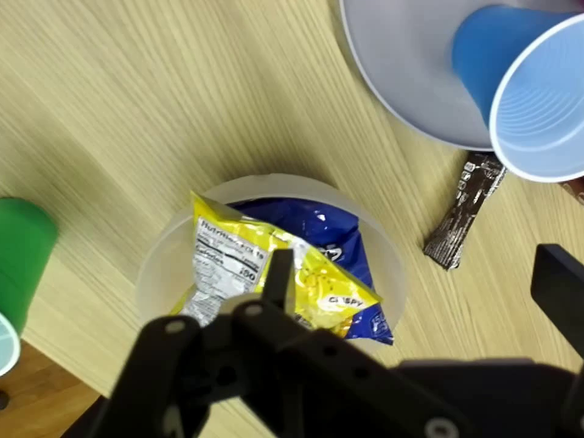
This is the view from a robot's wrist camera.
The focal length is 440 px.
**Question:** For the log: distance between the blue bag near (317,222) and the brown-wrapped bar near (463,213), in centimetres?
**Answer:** It's about 13.8 centimetres.

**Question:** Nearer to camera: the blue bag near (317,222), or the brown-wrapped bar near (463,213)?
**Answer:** It looks like the blue bag is nearer.

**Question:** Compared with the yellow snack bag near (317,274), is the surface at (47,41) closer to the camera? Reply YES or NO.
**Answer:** NO

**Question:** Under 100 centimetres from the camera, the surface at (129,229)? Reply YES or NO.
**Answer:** YES

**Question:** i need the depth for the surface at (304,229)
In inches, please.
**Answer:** 12.6 inches or so.

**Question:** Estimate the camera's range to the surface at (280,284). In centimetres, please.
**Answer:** Estimated at 13.2 centimetres.

